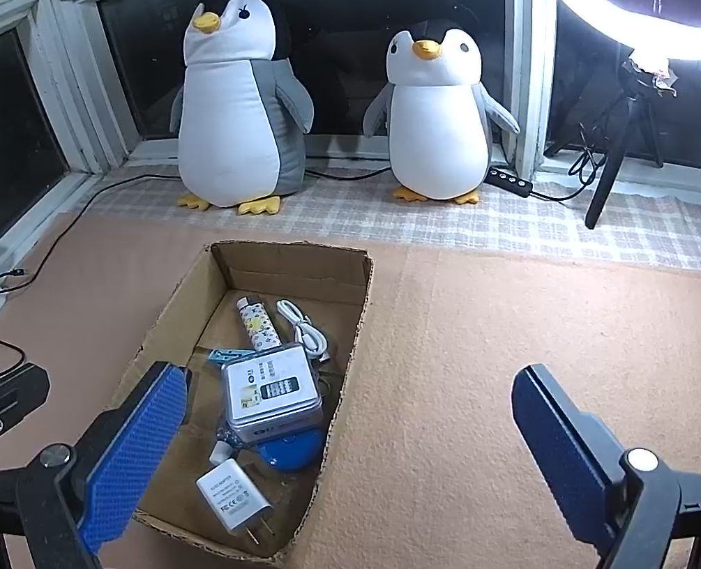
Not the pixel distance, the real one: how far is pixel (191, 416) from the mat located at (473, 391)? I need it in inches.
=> 9 in
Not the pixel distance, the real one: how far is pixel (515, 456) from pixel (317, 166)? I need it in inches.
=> 19 in
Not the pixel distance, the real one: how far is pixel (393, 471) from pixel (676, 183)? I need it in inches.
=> 22 in
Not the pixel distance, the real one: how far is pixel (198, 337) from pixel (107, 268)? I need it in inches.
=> 8 in
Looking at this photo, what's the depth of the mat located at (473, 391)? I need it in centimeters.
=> 34 cm
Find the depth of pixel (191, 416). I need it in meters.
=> 0.35 m
